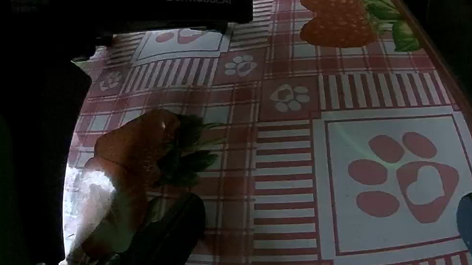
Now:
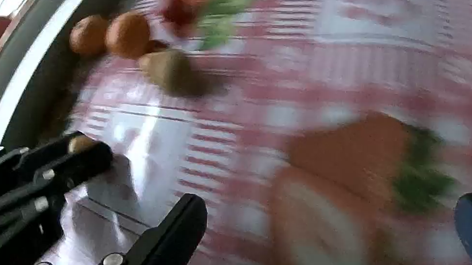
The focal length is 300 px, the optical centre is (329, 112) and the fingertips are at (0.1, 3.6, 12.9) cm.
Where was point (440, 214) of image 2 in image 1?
[196, 184]
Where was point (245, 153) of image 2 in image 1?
[73, 152]
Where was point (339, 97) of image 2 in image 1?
[136, 103]
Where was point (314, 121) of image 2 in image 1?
[117, 122]
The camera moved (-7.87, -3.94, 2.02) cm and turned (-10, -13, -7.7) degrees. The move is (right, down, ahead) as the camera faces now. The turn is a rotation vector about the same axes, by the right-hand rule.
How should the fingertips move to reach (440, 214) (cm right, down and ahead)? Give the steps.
In image 1: (196, 184)
Lens distortion: too large to triangulate
Depth ~ 11.4 cm
Right of the camera ~ 4.6 cm
Down from the camera ~ 4.3 cm
From the fingertips = (right, down, depth) - fingertips = (4.6, 4.3, 11.4) - (0.1, 3.6, 12.9) = (4.5, 0.7, -1.5) cm
Is that point where the fingertips would close? maybe
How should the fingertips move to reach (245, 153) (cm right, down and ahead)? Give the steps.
In image 1: (73, 152)
Lens distortion: large, but it has little effect on this depth
With the camera's turn undone = (73, 152) rotated by (10, 13, 7.7) degrees = (173, 72)
Parallax in y = 72 - 153 = -81 px
Pixels from centre = 72 - 112 = -40 px
Depth = (focal length * move down - pixels from centre * move ahead) / parallax = (300 * (-3.94) - (-40) * 2.02) / (-81) = (-1182 - (-80.8)) / (-81) = -1101.2 / (-81) = 13.6 cm
Right of the camera = (x - centre x) * depth / focal length = (245 - 329) * 13.6 / 300 = -3.8 cm
Down from the camera = (y - centre y) * depth / focal length = (153 - 112) * 13.6 / 300 = 1.9 cm
From the fingertips = (right, down, depth) - fingertips = (-3.8, 1.9, 13.6) - (0.1, 3.6, 12.9) = (-3.9, -1.7, 0.7) cm
Is that point where the fingertips would close? maybe
